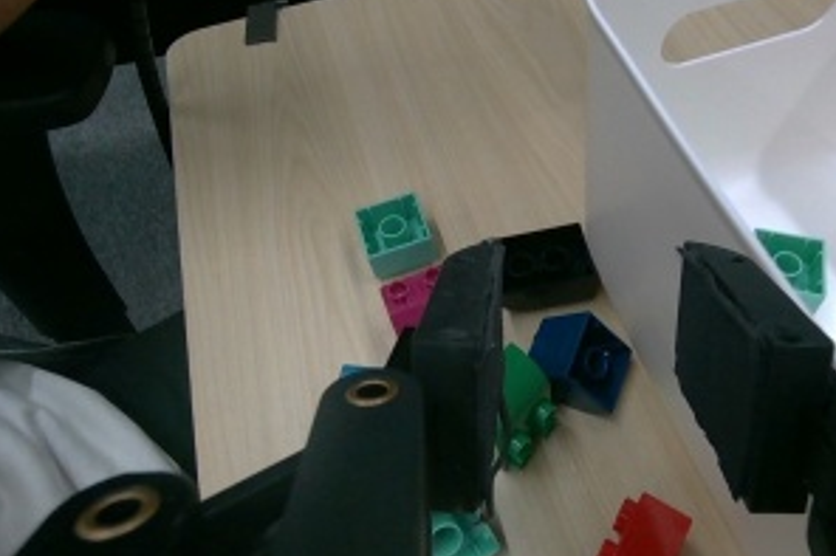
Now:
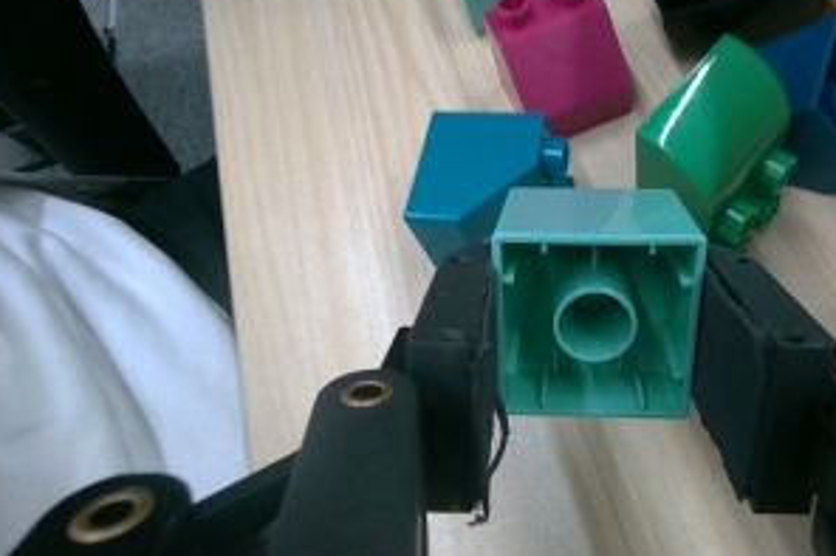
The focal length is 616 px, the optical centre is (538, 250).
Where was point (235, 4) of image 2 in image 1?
[204, 235]
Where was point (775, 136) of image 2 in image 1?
[540, 396]
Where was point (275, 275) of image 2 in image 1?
[229, 459]
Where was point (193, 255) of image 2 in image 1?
[151, 415]
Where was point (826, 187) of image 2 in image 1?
[586, 409]
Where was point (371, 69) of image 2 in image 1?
[304, 300]
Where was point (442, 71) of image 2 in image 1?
[354, 307]
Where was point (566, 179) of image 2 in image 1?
hidden
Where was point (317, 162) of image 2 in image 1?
[262, 372]
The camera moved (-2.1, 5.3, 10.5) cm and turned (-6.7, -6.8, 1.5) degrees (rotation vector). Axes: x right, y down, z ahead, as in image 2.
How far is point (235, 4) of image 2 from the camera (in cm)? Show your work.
Match in image 1: (204, 235)
Lens distortion: small
With the camera's turn undone = (204, 235) rotated by (6.7, 6.8, -1.5) degrees = (290, 173)
Shift in y = 173 - 4 = 169 px
Pixels from centre = 173 - 250 = -77 px
Depth = (focal length * move down - pixels from centre * move ahead) / shift = (616 * 5.3 - (-77) * 10.5) / 169 = (3264.8 - (-808.5)) / 169 = 4073.3 / 169 = 24.1 cm
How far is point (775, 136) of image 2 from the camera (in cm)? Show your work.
Match in image 1: (540, 396)
Lens distortion: small
With the camera's turn undone = (540, 396) rotated by (6.7, 6.8, -1.5) degrees = (616, 321)
Shift in y = 321 - 136 = 185 px
Pixels from centre = 321 - 250 = 71 px
Depth = (focal length * move down - pixels from centre * move ahead) / shift = (616 * 5.3 - 71 * 10.5) / 185 = (3264.8 - 745.5) / 185 = 2519.3 / 185 = 13.6 cm
